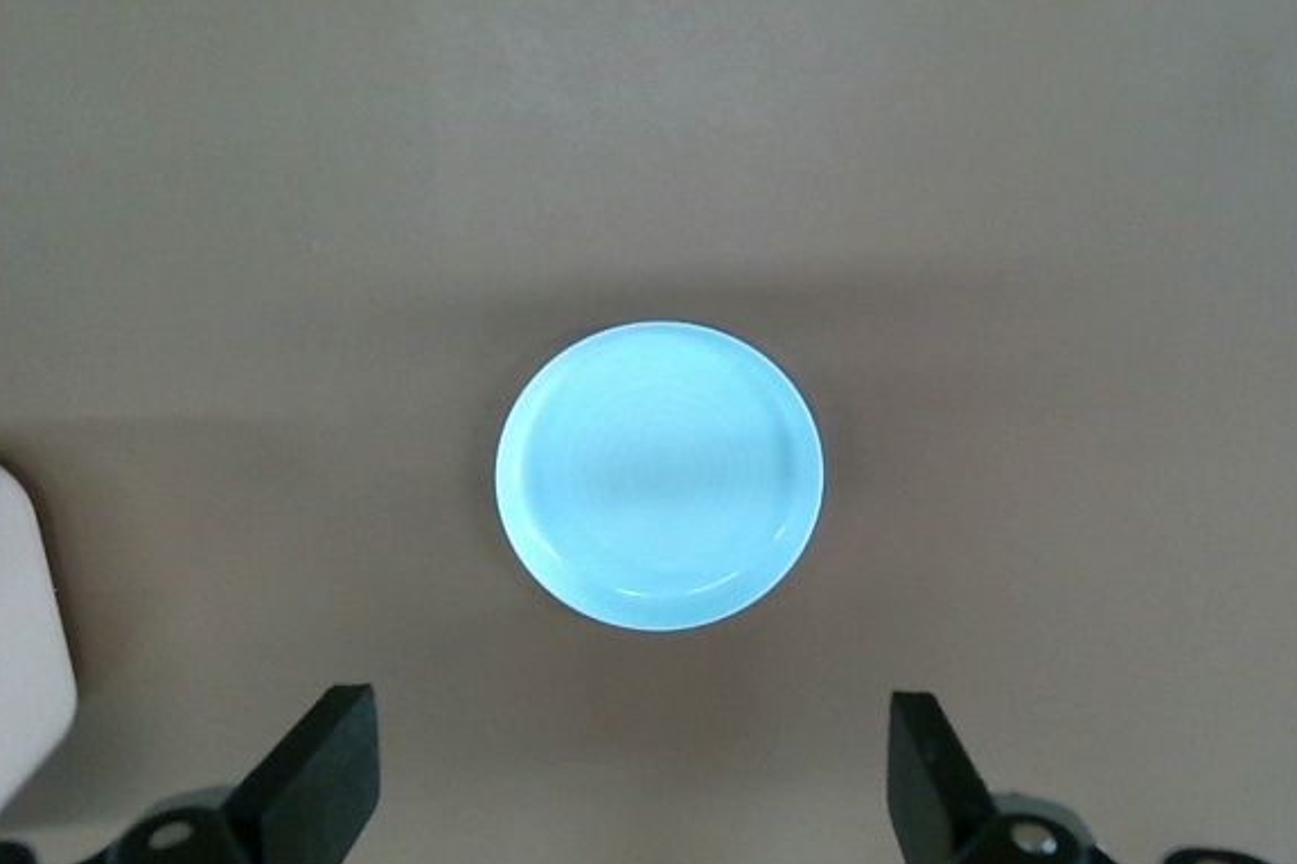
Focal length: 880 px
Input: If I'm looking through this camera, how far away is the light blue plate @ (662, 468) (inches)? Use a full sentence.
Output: The range from the camera to the light blue plate @ (662, 468) is 20.1 inches.
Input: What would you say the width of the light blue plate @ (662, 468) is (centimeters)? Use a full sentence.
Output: The real width of the light blue plate @ (662, 468) is roughly 18.5 centimeters.
